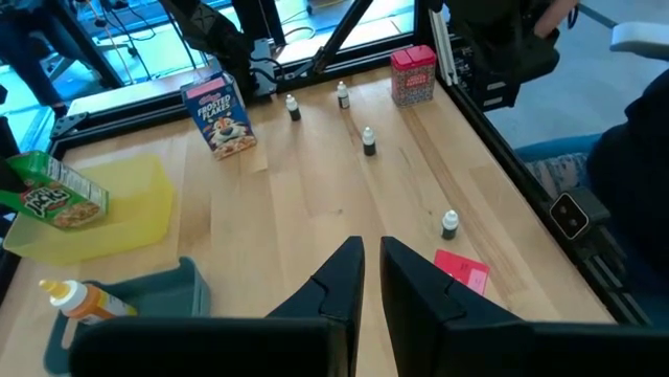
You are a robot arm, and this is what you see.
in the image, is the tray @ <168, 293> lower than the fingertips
yes
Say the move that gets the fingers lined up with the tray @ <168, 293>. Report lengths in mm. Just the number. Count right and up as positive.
-224, -209
